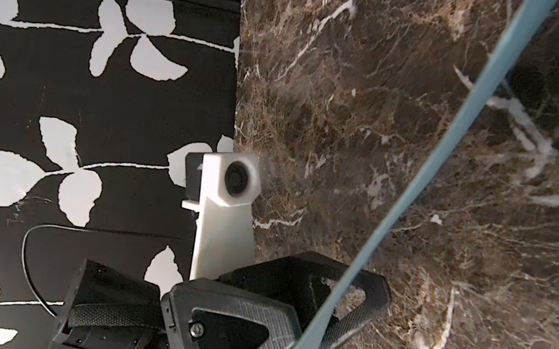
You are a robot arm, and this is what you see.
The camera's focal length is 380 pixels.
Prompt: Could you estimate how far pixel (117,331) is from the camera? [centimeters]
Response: Estimated at 24.6 cm.

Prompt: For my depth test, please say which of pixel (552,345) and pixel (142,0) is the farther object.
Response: Pixel (142,0) is farther.

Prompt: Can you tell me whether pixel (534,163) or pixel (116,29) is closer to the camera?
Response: Should be pixel (534,163).

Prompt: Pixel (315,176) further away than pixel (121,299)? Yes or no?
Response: Yes

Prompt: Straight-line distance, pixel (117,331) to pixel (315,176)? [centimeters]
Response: ~22.4 cm

